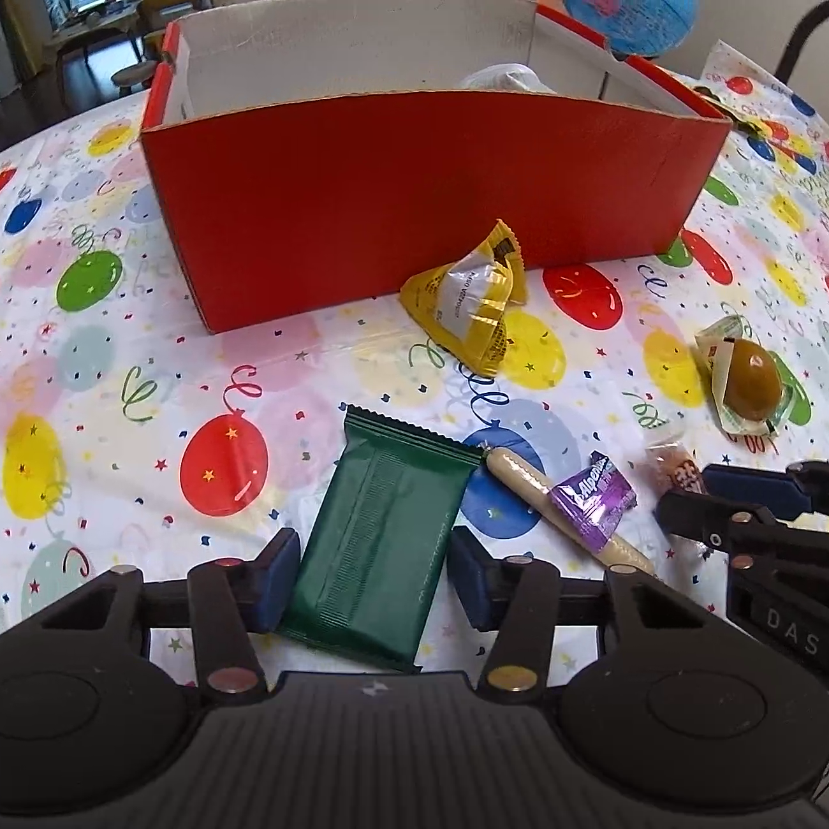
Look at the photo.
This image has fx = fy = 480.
Tell me the distance from the camera to the green packet at (386, 516).
A: 32.7 centimetres
B: 69.7 centimetres
C: 15.3 centimetres
C
I'd like the distance from the camera to the brown sweet at (752, 389).
A: 17.8 centimetres
B: 11.9 centimetres
C: 39.6 centimetres
D: 26.6 centimetres
A
I'm wondering whether the green packet at (386, 516) is less wide than 2 centimetres.
A: Yes
B: No
B
how far away is the green packet at (386, 516) from the brown sweet at (752, 389)
A: 36.6 centimetres
B: 18.7 centimetres
B
